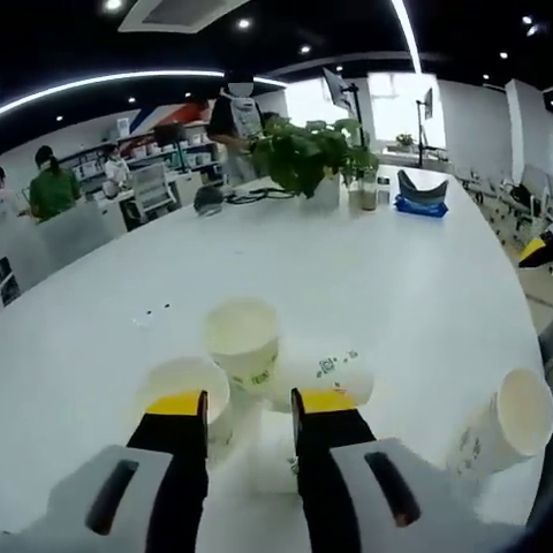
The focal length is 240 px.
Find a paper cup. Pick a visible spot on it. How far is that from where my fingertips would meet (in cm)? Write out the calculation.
Where the fingertips would meet: pixel (241, 369), depth ≈ 12.4 cm
Paper cup: pixel (242, 328), depth ≈ 20.8 cm
Forward = object depth - fingertip depth = 20.8 - 12.4 = 8.4 cm
Right of the fingertips ≈ -0.1 cm
Down from the fingertips ≈ -0.5 cm
Straight-line distance = √(forward² + right² + down²) = √(8.4² + (-0.1)² + (-0.5)²) = 8.4 cm
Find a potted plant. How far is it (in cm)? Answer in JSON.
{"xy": [305, 158], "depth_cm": 58.1}
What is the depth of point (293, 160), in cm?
61.1
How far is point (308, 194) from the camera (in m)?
0.681
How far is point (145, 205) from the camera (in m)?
2.619
